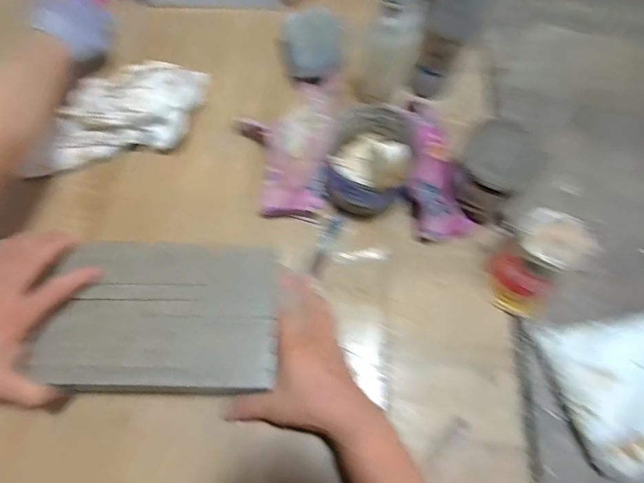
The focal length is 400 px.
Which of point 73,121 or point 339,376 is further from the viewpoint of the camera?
point 73,121

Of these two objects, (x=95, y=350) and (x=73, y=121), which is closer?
(x=95, y=350)

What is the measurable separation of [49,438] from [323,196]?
1.260ft

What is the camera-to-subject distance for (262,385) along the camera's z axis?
35.1 centimetres

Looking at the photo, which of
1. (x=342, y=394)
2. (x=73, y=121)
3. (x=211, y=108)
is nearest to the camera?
(x=342, y=394)

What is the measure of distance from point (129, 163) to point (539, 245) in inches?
18.85

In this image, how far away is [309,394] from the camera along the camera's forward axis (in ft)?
1.147

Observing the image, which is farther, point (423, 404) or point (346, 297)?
point (346, 297)

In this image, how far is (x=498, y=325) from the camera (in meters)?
0.427

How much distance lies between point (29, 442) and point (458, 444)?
0.417 m

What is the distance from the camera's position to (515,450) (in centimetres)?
39.1

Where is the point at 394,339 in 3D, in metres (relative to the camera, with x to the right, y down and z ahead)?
(0.074, 0.102, 0.424)

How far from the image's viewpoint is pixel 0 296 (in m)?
0.336

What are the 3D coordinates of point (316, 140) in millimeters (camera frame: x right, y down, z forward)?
(-8, -133, 521)

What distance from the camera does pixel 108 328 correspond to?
35.6 centimetres

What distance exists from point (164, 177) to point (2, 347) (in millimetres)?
257

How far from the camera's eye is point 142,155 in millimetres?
513

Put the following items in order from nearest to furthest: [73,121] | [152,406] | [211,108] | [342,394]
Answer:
[342,394]
[152,406]
[73,121]
[211,108]

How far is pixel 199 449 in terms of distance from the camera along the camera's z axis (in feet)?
1.262

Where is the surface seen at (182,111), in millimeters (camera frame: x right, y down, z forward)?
(-176, -164, 491)

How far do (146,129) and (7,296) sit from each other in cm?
24.5

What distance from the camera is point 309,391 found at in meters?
0.350

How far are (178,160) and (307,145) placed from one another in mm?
172
